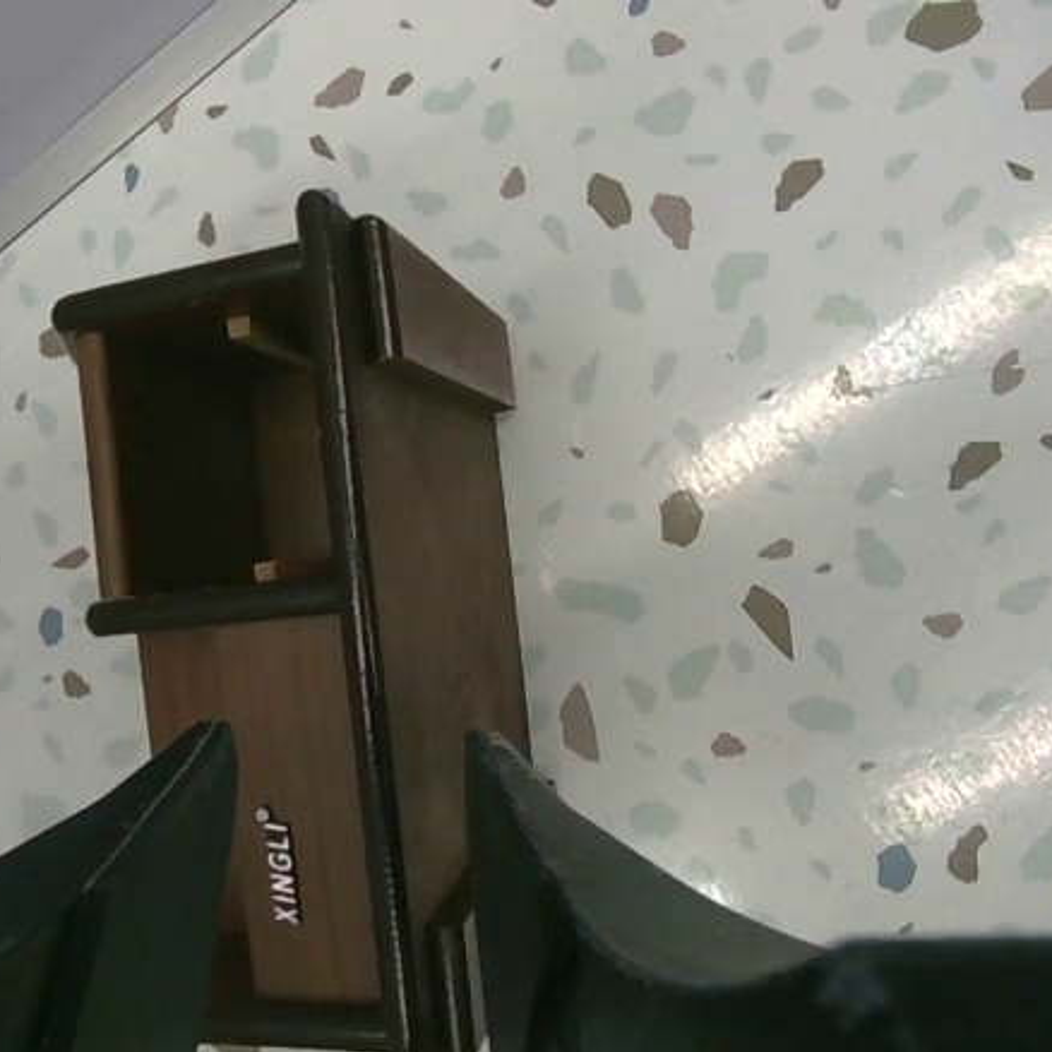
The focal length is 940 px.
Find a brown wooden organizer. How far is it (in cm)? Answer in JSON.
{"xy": [291, 402], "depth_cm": 31.0}
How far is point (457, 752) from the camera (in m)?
0.247
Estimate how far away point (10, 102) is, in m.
0.375
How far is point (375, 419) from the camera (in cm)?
21.4
